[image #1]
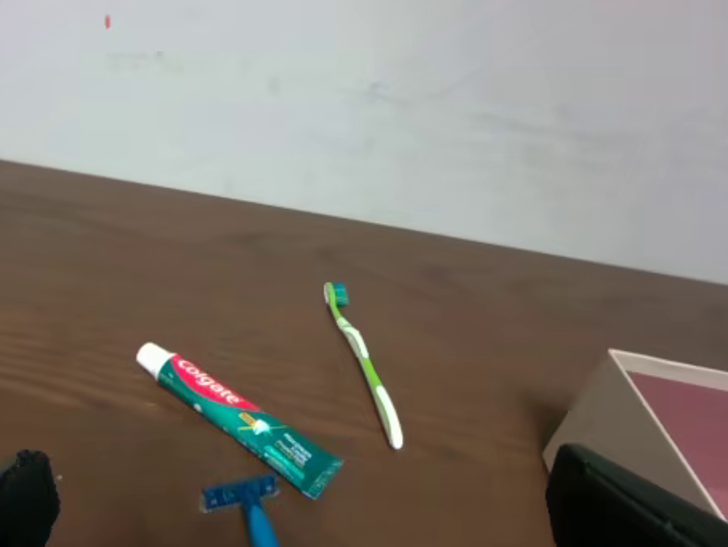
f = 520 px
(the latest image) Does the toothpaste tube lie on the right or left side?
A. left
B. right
A. left
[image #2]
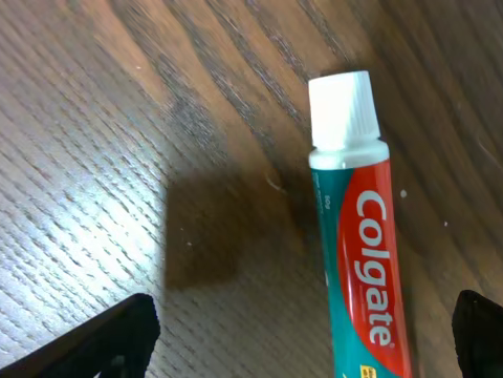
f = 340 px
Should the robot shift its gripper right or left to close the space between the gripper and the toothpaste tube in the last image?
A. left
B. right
B. right
